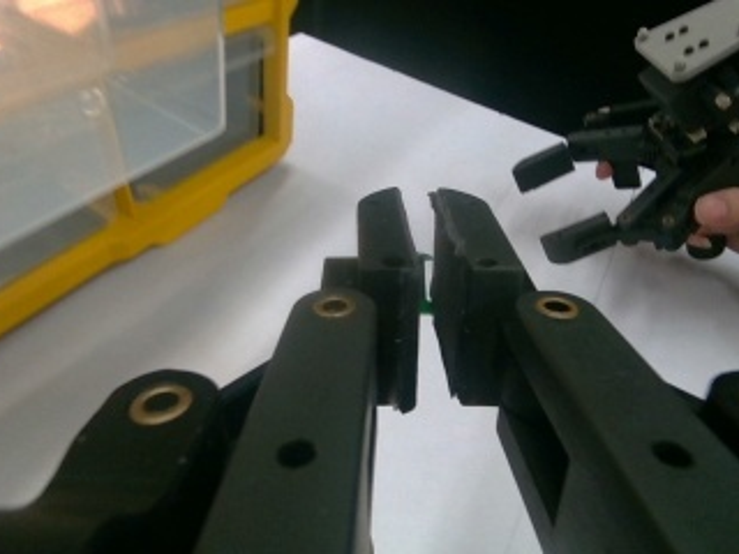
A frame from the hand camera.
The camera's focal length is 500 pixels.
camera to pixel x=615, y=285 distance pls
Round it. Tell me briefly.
Close to 14 inches.

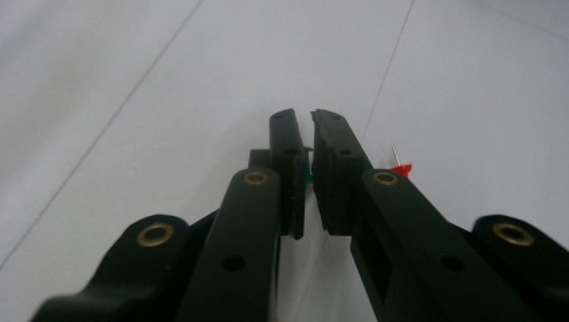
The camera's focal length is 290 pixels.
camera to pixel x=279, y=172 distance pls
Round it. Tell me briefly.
Close to 3 inches.

